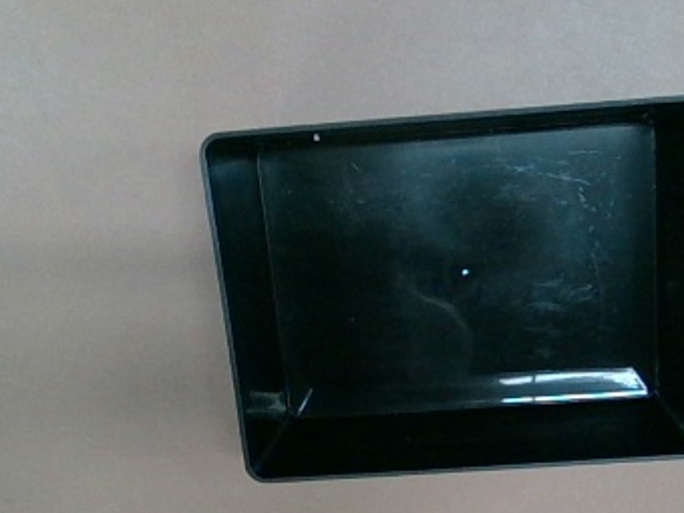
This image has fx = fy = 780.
1. distance from camera to the surface at (314, 204) in millimetres? No need to be exact. Tell me briefly.
Roughly 613mm from the viewpoint.
2. The surface at (298, 256) is how far from the camera in millimetres? No need to be exact. Answer in a sentence.
I'd say 622mm.
3. Locate a black box with one point.
(680, 286)
